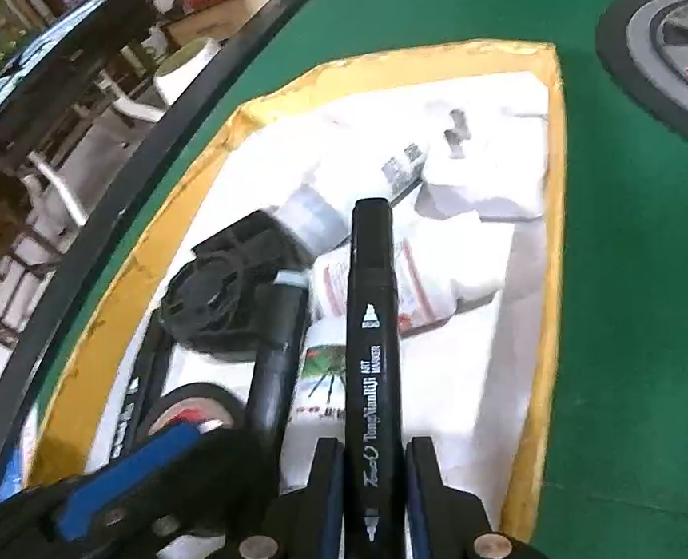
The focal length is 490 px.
Point x=300, y=15 and point x=558, y=516: which one is nearer to the camera? Answer in a sentence. -> Looking at point x=300, y=15 and point x=558, y=516, what sits nearer the lens is point x=558, y=516.
Point x=57, y=37 and point x=11, y=319: which is further from the camera? Answer in a sentence. -> Of point x=57, y=37 and point x=11, y=319, the camera is farther from point x=11, y=319.
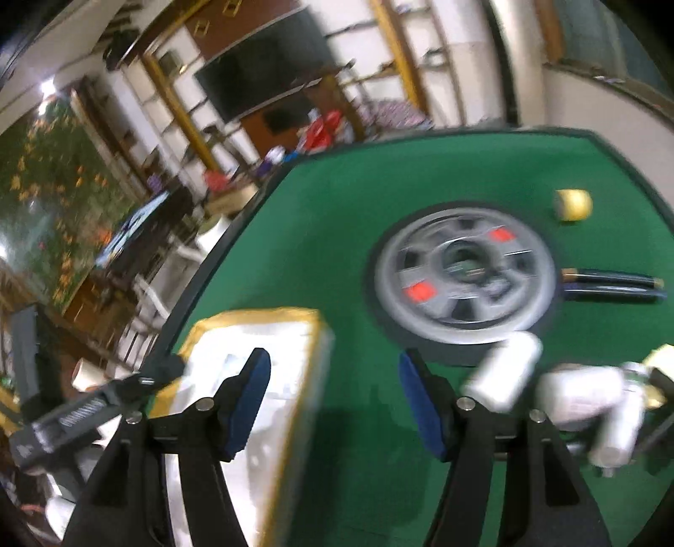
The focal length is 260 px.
Point x=429, y=479 and point x=192, y=128: which one is nearer to the camera? Answer in a sentence. -> Looking at point x=429, y=479 and point x=192, y=128, what sits nearer the lens is point x=429, y=479.
Point x=432, y=331 and point x=410, y=181: which is further from the camera? Answer in a sentence. -> Of point x=432, y=331 and point x=410, y=181, the camera is farther from point x=410, y=181.
